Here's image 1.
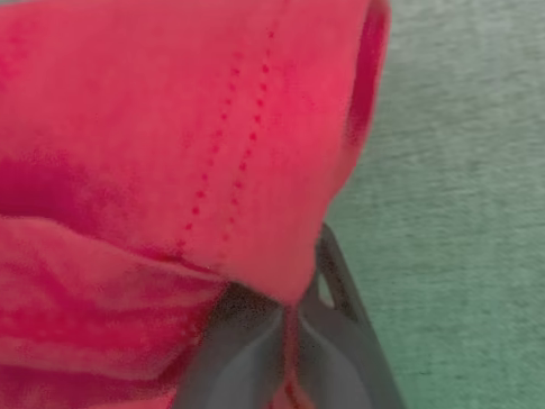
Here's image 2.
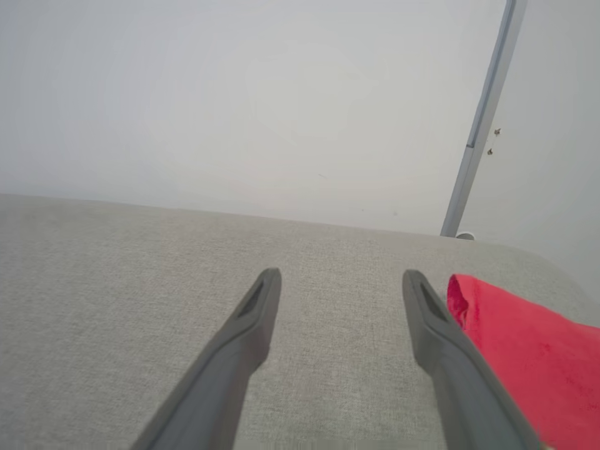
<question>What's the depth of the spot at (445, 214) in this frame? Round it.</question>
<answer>58 centimeters</answer>
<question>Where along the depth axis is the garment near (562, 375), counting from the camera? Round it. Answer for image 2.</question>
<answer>18 centimeters</answer>
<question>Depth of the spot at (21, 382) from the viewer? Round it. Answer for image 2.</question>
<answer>22 centimeters</answer>
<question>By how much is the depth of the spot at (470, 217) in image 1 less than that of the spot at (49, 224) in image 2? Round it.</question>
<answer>29 centimeters</answer>
